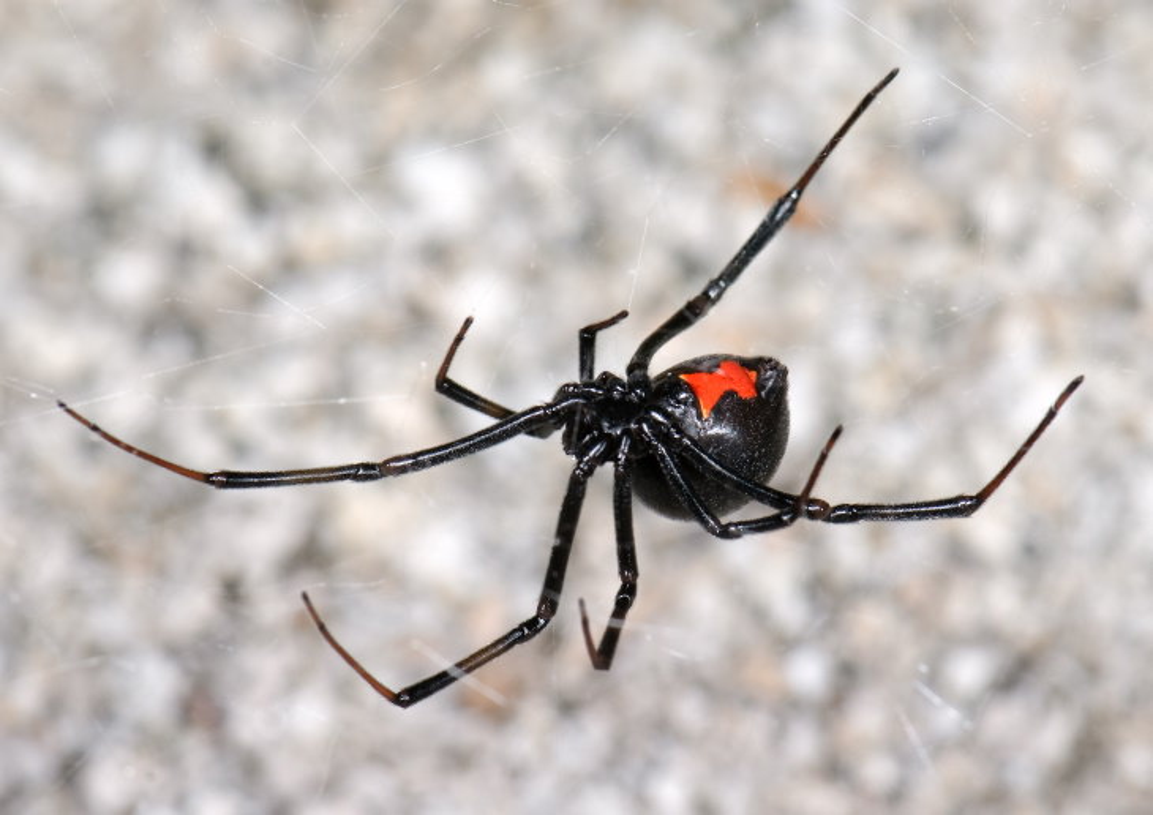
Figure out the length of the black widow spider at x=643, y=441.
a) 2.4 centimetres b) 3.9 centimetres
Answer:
b
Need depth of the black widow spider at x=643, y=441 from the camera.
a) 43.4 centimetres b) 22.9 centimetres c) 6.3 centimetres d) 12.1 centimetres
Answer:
c
